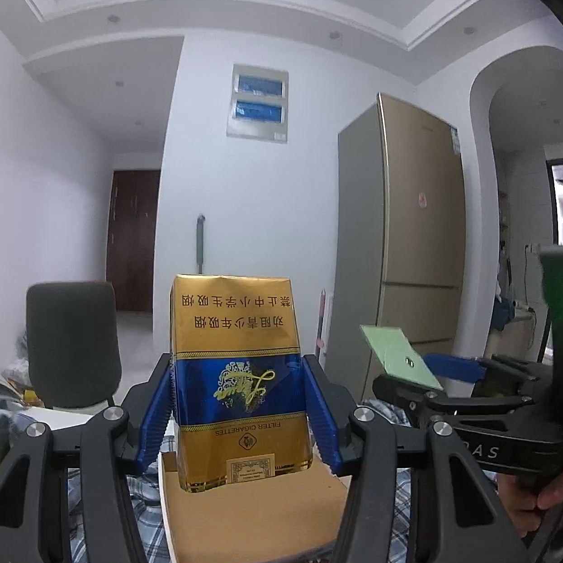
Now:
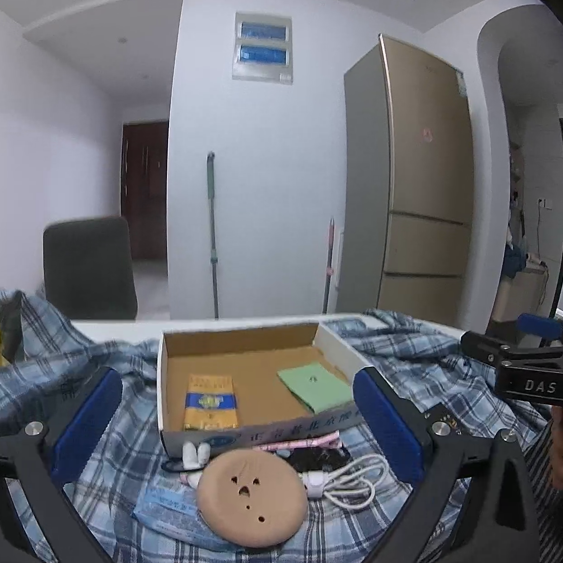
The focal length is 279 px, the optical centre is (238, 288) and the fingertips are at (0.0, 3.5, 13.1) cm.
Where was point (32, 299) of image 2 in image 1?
[20, 422]
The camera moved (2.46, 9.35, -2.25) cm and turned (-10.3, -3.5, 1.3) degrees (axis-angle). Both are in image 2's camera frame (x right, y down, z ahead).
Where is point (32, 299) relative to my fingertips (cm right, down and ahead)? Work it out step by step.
In image 1: (20, 422)
Lens distortion: too large to triangulate
Depth by eye ~ 25.1 cm
Right of the camera ~ -23.2 cm
Down from the camera ~ 1.2 cm
Offset = (right, down, depth) - fingertips = (-23.2, 1.2, 25.1) - (0.0, 3.5, 13.1) = (-23.2, -2.3, 12.0) cm
Between the fingers? no
